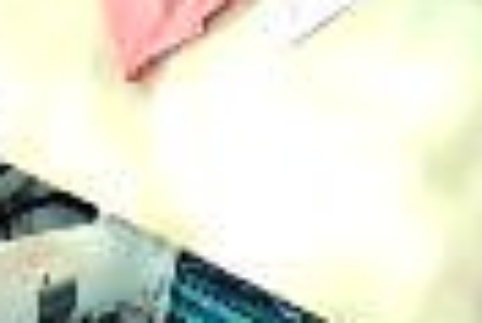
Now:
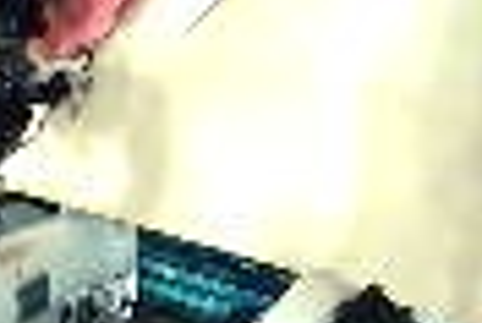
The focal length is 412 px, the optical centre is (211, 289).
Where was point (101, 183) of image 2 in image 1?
[151, 196]
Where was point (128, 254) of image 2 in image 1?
[164, 276]
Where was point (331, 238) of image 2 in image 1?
[394, 300]
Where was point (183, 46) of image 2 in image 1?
[269, 67]
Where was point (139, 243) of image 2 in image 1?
[178, 266]
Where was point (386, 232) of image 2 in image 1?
[455, 304]
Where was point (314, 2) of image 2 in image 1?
[422, 45]
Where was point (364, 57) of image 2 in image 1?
[466, 113]
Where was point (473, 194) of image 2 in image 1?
out of view
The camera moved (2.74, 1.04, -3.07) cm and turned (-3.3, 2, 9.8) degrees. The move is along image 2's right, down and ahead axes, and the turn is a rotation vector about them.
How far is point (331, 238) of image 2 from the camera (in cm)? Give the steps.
Same point in image 1: (394, 300)
Lens distortion: too large to triangulate
Depth ≈ 33.0 cm
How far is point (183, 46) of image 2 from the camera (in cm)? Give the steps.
Same point in image 1: (269, 67)
Lens distortion: too large to triangulate
Depth ≈ 32.1 cm
